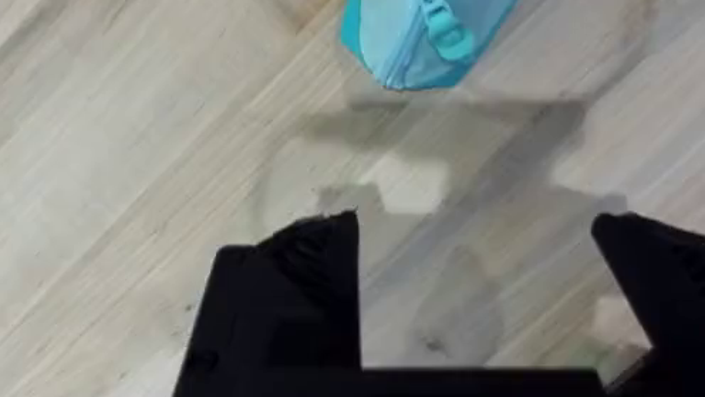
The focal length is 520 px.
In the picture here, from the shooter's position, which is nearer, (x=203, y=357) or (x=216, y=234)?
(x=203, y=357)

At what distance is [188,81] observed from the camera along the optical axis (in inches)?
12.99

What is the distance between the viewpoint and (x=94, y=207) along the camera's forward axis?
13.60 inches

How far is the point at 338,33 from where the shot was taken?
0.316 m

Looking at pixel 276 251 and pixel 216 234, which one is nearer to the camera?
pixel 276 251

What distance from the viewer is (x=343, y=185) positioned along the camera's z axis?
1.064 feet

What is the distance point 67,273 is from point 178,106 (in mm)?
137

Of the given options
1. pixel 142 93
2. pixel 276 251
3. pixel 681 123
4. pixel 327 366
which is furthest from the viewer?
pixel 142 93

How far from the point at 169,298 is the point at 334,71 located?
18.3 centimetres

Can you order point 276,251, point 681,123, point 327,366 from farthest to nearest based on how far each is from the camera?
point 681,123, point 276,251, point 327,366

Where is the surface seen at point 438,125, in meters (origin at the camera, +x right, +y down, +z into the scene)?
(0.053, -0.044, 0.314)

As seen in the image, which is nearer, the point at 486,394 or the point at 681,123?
the point at 486,394

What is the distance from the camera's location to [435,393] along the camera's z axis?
0.105 metres

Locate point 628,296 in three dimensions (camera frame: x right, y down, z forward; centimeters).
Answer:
(9.8, 3.5, 18.3)

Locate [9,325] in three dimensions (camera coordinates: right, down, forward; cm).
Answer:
(-23.6, 8.7, 36.1)

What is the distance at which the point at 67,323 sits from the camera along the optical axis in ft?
1.166

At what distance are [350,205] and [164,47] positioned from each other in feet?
0.511

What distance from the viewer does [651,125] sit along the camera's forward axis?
0.982 ft

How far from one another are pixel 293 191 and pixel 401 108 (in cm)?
8.5

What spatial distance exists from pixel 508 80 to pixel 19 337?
0.366 m

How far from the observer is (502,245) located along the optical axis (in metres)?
0.316

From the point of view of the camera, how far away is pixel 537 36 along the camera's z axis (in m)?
0.302

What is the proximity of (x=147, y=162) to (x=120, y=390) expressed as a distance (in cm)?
15.5
